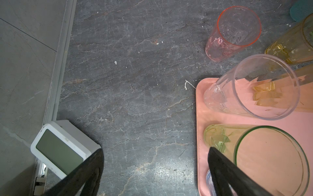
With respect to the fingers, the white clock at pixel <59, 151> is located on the left.
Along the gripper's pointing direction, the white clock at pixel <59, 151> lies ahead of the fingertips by 10.1 centimetres.
